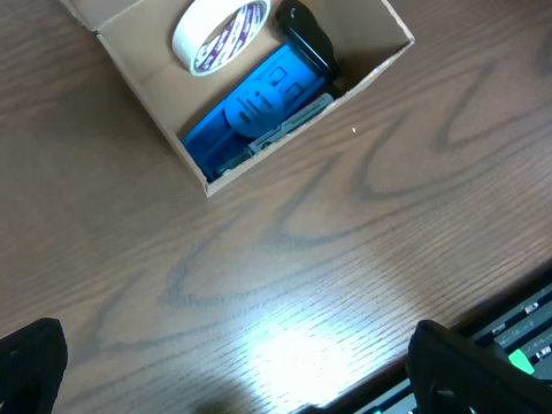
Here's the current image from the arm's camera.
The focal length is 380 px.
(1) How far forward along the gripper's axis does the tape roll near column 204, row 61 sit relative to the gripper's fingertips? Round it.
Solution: ~28 centimetres
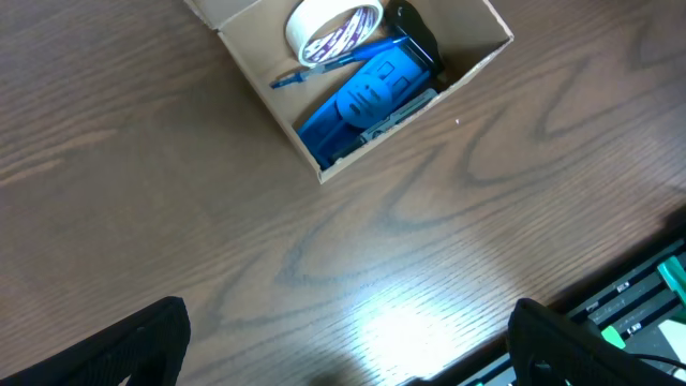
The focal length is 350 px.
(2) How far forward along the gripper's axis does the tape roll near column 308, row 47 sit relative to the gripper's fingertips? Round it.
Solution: ~27 centimetres
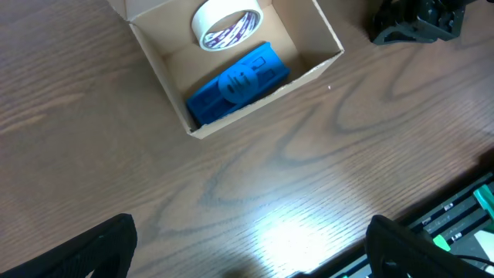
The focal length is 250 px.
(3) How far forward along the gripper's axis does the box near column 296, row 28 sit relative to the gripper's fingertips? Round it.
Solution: ~31 centimetres
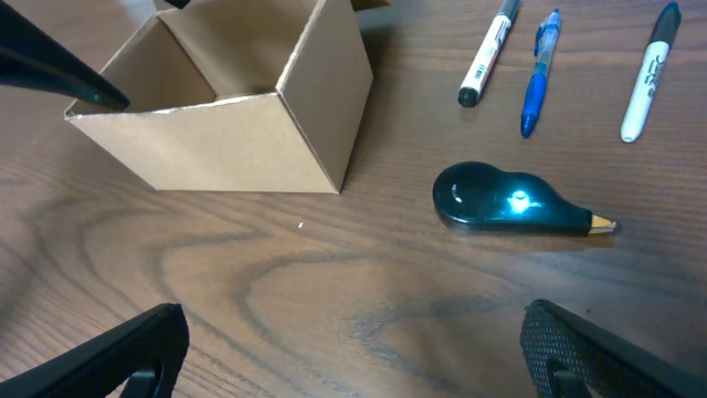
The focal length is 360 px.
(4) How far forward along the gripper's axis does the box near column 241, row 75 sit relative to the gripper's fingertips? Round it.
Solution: ~34 centimetres
